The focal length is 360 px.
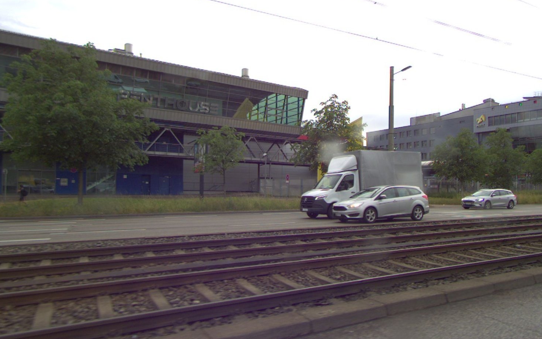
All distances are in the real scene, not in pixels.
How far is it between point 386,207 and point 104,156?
16.6 metres

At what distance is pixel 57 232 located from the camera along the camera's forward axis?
10860 mm

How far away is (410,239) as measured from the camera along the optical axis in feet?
29.2

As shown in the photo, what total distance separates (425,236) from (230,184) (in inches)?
1749

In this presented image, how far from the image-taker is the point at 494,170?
42.0 m

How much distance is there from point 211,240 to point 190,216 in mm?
8870

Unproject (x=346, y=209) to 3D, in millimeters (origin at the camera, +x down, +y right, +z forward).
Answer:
(1565, 3093, 14902)

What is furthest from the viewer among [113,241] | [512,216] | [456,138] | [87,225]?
[456,138]

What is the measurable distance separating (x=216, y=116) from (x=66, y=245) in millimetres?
40657

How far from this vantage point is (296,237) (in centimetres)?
992

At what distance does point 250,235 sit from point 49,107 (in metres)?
15.5

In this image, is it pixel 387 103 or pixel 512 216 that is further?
pixel 387 103

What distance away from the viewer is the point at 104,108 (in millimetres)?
21066

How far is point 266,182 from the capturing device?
4551 centimetres

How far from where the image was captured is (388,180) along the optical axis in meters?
18.7

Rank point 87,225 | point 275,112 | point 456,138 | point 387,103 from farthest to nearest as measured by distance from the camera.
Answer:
point 275,112, point 456,138, point 387,103, point 87,225

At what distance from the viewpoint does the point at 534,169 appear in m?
49.3

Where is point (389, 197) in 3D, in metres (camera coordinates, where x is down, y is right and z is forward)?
(1.11, 4.84, 14.85)

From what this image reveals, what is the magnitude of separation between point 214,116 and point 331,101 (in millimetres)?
21191

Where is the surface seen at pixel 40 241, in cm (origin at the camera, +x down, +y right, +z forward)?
(157, -522, 810)

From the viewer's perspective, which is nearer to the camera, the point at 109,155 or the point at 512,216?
the point at 512,216

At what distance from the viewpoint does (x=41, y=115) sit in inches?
801

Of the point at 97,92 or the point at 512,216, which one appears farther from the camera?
the point at 97,92
